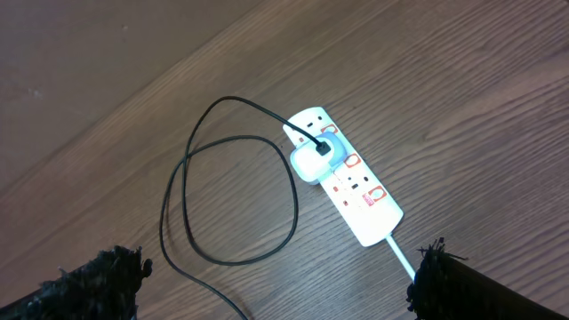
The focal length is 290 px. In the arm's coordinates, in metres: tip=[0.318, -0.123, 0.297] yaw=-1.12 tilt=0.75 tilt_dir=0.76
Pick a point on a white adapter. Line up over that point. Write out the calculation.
White adapter: at (336, 169)
Spot straight below the gripper: (346, 248)
Offset right in the image ≈ -0.006 m
Offset up in the image ≈ 0.101 m
Image right, in the arm's axes = (cos(yaw), sin(yaw)) = (cos(-1.12), sin(-1.12)) = (0.436, -0.900)
Image up, in the arm's axes = (-sin(yaw), cos(yaw)) = (0.900, 0.436)
Move = offset right · image right + offset up · image up = -0.006 · (0.436, -0.900) + 0.101 · (0.900, 0.436) = (0.088, 0.049) m
New position = tip + move = (0.318, -0.123) + (0.088, 0.049) = (0.406, -0.074) m
Distance to move = √(0.088² + 0.049²) = 0.101 m
Lined up to begin with (within 0.02 m)? 0.101 ≥ 0.02, so no
